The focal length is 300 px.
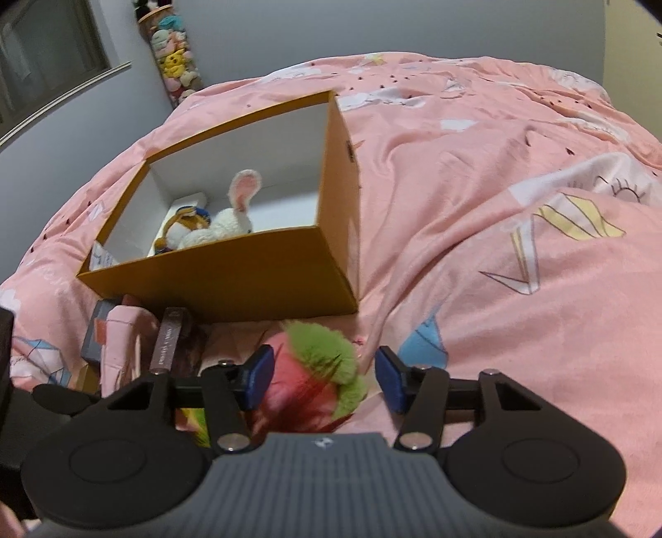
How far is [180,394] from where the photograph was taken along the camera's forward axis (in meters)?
0.09

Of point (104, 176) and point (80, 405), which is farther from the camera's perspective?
point (104, 176)

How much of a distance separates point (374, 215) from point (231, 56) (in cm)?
215.1

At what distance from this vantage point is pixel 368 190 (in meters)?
0.36

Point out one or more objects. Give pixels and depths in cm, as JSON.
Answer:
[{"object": "plush", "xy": [306, 373], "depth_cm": 19.2}, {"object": "brown-and-white toy", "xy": [182, 228], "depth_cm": 32.1}, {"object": "pink bedcover", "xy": [496, 248], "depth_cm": 16.2}, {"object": "white rabbit toy", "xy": [236, 215], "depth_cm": 32.9}]

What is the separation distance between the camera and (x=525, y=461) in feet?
0.14

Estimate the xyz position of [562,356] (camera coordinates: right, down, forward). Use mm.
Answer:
(102, 33, 101)

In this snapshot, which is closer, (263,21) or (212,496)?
(212,496)

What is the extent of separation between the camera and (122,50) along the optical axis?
4.144 feet

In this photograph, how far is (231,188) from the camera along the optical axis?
29.0 centimetres

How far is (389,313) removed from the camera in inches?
8.87

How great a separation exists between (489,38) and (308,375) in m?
2.29

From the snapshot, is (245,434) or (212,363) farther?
(212,363)

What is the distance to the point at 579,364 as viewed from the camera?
92mm

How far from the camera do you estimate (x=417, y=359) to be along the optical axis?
174mm

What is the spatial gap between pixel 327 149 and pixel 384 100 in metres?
0.46

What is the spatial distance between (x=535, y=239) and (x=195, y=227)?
1.083 ft

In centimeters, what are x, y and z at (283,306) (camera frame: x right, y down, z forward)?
(-3.7, 2.5, 27.0)
